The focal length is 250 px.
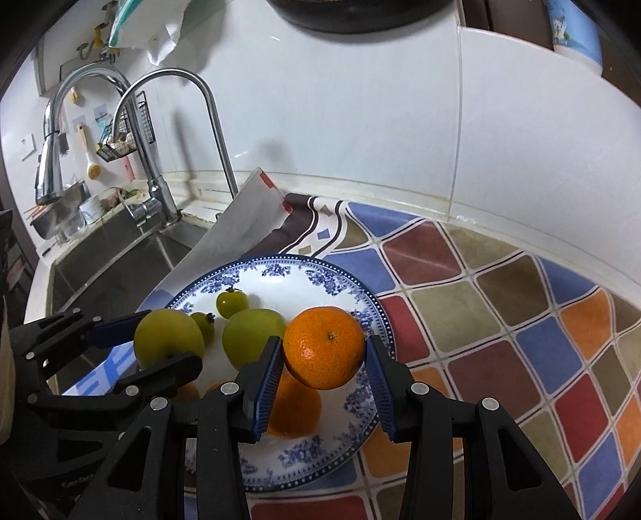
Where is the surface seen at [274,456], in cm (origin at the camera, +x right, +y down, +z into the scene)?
(-3.0, 10.9, 11.8)

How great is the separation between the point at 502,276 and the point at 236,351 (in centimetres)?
23.9

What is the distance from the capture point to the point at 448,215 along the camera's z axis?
0.231m

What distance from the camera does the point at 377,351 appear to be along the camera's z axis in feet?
0.331

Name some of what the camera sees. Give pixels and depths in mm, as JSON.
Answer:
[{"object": "orange", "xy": [325, 348], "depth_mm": 105}, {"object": "colourful checked mat", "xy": [521, 320], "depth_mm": 173}]

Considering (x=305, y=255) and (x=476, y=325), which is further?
(x=305, y=255)

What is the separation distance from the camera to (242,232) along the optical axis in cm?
27.2

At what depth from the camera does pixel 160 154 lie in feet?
1.595

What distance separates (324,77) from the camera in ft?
0.659

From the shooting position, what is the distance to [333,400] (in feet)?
0.478

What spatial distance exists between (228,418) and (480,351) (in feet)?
0.600

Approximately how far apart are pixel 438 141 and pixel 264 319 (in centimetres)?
21.6

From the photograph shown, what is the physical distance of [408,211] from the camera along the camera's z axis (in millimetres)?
240

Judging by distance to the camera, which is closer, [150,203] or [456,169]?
[456,169]

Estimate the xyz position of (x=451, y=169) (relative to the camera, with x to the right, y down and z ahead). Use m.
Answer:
(0.124, -0.103, 0.201)

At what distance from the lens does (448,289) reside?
213 millimetres

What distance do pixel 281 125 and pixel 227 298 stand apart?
0.226m

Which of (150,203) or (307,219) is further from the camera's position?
(150,203)
